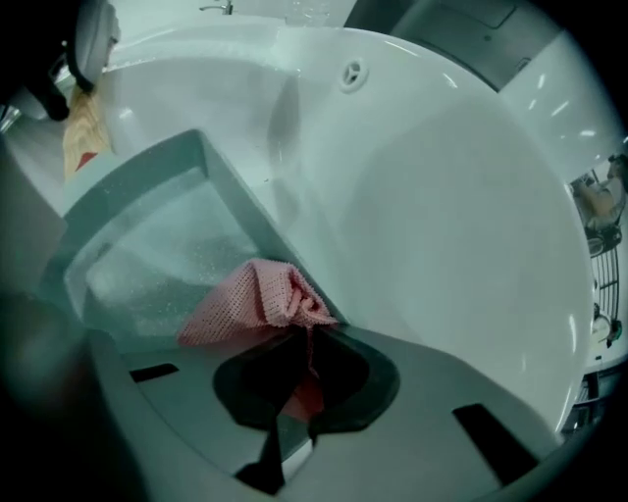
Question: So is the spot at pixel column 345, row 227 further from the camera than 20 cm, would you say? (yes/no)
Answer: No

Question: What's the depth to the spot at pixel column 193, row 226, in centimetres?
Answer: 8.6 cm or so.

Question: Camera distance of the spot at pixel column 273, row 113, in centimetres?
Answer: 13.5 cm from the camera.

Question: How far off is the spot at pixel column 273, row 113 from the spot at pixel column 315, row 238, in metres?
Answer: Roughly 0.159 m in a straight line.

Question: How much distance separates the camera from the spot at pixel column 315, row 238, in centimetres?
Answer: That's 12.5 cm.

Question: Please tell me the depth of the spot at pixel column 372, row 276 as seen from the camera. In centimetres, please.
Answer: Maybe 9.1 cm.

